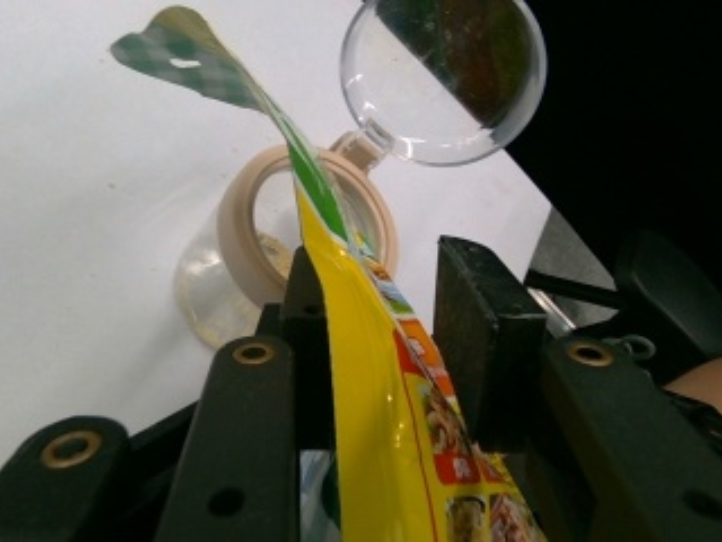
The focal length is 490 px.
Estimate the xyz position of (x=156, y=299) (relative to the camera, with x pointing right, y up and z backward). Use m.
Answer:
(-0.106, -0.015, -0.248)

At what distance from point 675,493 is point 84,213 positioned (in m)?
0.262

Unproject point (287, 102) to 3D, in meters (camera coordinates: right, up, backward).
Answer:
(-0.052, 0.118, -0.340)

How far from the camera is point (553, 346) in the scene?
0.254 ft

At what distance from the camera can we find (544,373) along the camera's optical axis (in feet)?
0.247

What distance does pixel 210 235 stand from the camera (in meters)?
0.276

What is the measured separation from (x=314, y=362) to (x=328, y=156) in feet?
0.506

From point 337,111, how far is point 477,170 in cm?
14.0

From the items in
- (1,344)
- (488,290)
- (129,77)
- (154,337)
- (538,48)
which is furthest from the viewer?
(129,77)

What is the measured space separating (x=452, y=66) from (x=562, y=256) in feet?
4.959

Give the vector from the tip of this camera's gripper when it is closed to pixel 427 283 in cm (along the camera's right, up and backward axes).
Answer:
(4.3, -0.7, -24.6)

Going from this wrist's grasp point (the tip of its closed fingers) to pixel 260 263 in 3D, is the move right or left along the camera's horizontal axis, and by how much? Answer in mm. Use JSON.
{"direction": "left", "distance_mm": 44}

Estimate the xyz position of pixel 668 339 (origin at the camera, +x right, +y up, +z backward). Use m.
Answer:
(0.245, -0.055, -0.398)

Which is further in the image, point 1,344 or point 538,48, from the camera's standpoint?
point 1,344

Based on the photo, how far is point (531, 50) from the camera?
181 millimetres

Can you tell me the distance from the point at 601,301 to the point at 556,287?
123mm

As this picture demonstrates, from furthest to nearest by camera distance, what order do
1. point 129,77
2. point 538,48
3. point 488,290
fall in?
1. point 129,77
2. point 538,48
3. point 488,290

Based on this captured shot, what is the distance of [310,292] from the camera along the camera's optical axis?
90 millimetres

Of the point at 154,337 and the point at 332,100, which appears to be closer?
the point at 154,337

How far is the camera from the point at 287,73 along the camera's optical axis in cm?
34.9

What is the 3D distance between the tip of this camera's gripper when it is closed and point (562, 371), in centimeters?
4.9

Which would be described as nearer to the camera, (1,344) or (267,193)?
(1,344)

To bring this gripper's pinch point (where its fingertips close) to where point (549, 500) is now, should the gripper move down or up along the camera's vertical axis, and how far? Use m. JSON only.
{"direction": "down", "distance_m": 0.031}

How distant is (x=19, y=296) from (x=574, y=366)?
0.769ft

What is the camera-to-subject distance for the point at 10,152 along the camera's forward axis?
0.758 ft

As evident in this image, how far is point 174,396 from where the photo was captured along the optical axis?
0.239 metres

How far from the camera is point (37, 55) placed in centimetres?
25.3
